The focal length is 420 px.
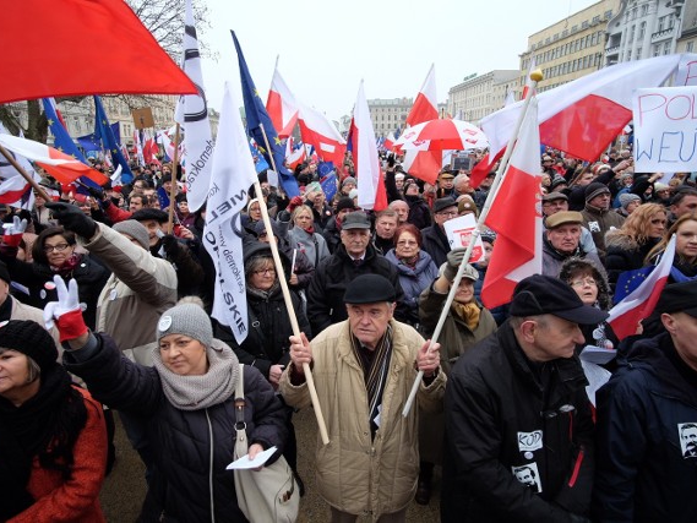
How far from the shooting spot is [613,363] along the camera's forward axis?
229 cm

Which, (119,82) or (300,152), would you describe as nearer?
(119,82)

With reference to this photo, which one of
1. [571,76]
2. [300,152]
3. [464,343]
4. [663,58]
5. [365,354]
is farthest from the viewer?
[571,76]

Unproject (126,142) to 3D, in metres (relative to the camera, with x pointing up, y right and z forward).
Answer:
(14.12, -26.35, 49.00)

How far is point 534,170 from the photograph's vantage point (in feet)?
8.05

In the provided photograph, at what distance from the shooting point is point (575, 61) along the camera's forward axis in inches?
2749

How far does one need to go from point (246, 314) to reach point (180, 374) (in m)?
0.71

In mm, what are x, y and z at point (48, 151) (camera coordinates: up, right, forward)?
(1330, -3620, 4947)

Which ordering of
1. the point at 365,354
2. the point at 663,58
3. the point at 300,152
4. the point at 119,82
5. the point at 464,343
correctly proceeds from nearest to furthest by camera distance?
1. the point at 119,82
2. the point at 365,354
3. the point at 464,343
4. the point at 663,58
5. the point at 300,152

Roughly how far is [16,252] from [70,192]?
4123mm

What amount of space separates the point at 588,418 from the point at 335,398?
1237 millimetres

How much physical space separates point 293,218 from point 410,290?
2.10m

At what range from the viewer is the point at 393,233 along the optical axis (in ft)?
15.9

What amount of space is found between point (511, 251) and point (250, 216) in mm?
4081

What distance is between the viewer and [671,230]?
11.2ft

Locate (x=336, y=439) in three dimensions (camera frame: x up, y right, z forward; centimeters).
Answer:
(-96, -7, 225)

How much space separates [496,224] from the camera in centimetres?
243

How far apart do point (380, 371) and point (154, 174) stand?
623 inches

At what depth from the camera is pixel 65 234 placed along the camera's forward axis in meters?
3.38

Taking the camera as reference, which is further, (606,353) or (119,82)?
(606,353)

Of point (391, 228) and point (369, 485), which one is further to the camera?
point (391, 228)

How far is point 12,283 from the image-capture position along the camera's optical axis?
3123mm

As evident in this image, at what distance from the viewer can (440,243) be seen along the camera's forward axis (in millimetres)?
4875
